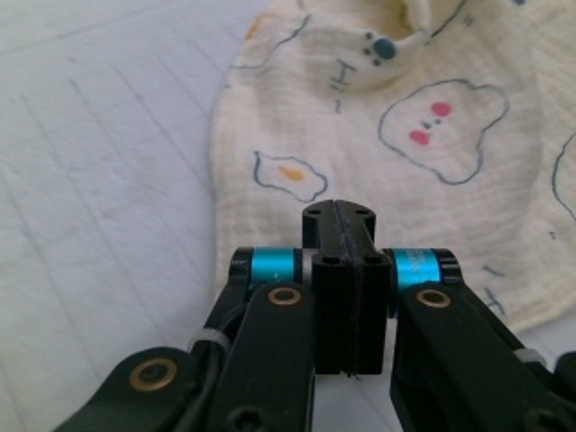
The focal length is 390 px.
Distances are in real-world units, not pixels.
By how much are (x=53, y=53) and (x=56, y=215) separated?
89 mm

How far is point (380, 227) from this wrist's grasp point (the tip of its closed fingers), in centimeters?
3.4

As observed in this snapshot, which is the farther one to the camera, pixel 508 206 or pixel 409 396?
pixel 508 206

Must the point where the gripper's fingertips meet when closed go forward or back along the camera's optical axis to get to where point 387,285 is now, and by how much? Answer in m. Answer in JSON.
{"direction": "back", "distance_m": 0.033}

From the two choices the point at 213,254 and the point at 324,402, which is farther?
the point at 213,254

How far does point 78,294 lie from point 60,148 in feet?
0.204

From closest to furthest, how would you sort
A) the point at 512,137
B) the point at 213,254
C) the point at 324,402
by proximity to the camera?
the point at 324,402
the point at 213,254
the point at 512,137

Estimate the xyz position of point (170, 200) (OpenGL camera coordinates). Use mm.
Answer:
(-43, 6, -145)

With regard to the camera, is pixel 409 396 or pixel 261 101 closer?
pixel 409 396

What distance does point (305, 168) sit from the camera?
0.156 meters

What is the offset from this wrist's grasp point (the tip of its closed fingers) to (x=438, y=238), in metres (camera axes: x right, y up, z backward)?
(0.041, -0.001, -0.025)

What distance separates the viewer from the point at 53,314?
120 mm

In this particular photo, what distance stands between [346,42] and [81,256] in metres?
0.145

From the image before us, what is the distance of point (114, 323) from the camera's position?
0.395 ft

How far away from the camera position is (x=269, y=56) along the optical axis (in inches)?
7.38

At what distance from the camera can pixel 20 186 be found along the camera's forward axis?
14.2 centimetres

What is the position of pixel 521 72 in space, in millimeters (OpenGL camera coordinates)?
(110, 68, -181)

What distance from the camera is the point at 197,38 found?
194 millimetres

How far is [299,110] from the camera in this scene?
0.562 feet

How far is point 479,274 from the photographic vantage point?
137 mm

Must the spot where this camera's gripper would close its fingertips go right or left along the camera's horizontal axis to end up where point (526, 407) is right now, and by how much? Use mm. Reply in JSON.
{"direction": "right", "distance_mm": 17}

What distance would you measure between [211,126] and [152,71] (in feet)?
0.143

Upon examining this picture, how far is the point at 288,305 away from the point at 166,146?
10.9 cm

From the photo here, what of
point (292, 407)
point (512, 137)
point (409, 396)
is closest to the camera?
point (292, 407)

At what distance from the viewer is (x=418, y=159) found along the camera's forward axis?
165mm

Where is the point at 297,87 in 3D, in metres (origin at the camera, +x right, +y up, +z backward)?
(0.005, 0.058, -0.177)

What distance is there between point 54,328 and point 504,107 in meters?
0.198
